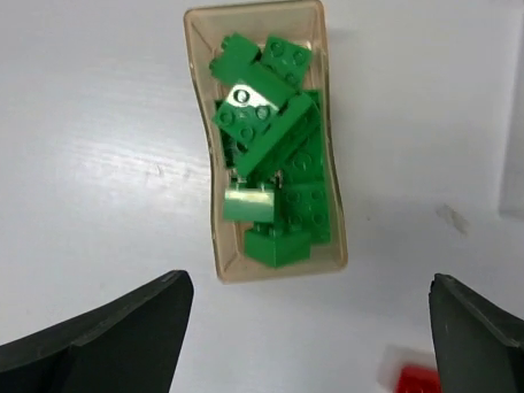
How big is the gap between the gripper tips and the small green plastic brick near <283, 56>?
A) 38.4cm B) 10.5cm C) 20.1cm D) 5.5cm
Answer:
C
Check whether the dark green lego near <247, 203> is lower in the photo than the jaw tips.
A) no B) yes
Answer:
A
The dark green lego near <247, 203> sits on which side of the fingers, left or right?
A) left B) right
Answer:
A
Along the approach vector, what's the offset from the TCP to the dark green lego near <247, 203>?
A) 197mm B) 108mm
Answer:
B
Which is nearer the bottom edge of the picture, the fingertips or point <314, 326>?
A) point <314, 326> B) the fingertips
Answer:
A
